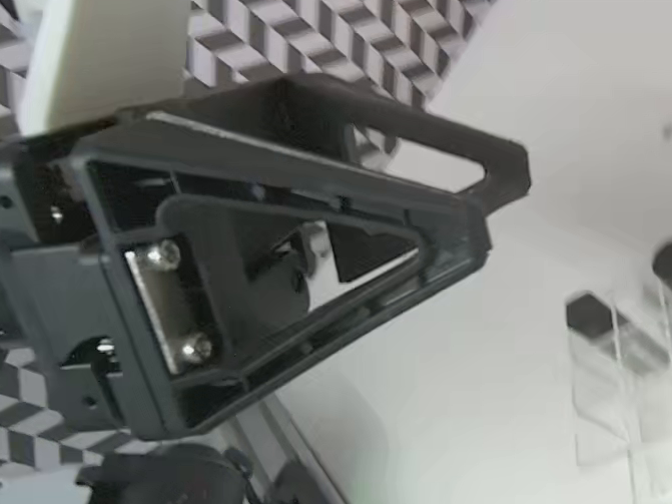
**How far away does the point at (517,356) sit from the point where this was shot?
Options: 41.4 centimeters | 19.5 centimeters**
41.4 centimeters

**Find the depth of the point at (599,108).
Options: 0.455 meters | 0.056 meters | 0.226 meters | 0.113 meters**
0.455 meters

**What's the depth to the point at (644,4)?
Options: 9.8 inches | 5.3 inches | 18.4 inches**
18.4 inches

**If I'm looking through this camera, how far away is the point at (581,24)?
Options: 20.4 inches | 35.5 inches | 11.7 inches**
20.4 inches

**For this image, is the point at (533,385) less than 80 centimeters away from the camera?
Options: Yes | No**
Yes

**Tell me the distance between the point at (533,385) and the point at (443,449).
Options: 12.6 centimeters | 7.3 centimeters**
7.3 centimeters

